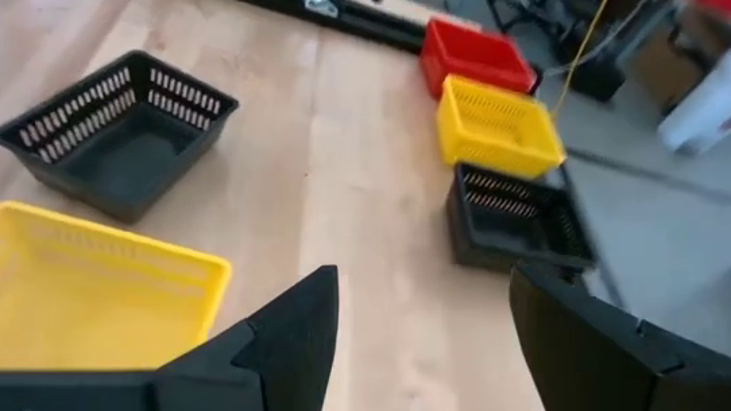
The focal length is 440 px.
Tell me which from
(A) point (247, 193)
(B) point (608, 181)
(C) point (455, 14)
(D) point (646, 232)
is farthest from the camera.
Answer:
(C) point (455, 14)

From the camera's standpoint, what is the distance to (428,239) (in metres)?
0.460

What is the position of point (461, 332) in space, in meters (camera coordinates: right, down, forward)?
(0.090, 0.118, 0.403)

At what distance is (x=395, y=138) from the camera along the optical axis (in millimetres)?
547

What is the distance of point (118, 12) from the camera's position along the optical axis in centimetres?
51.7

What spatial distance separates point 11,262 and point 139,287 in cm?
7.8

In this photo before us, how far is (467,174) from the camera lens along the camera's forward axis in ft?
1.561

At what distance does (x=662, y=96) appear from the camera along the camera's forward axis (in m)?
3.134

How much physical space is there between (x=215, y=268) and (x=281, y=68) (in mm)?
331

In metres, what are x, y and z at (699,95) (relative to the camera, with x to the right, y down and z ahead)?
(2.140, -0.710, 2.683)

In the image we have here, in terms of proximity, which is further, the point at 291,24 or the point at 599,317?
the point at 291,24

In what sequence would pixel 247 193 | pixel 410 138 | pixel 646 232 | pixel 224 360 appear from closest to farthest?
1. pixel 224 360
2. pixel 247 193
3. pixel 410 138
4. pixel 646 232

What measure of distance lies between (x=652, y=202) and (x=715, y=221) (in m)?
0.483

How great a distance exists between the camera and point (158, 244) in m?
0.297

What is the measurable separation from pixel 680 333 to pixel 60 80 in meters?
2.171

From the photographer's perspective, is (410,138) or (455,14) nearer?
(410,138)

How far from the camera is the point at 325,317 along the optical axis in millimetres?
88

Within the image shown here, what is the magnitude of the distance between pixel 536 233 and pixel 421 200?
0.150m

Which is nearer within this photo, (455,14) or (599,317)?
(599,317)

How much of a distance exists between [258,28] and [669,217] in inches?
97.37

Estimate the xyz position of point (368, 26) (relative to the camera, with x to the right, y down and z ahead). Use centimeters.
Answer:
(0.6, -27.2, 66.0)

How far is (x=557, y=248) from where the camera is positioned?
19.36 inches

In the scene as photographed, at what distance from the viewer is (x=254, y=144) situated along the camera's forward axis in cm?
46.1
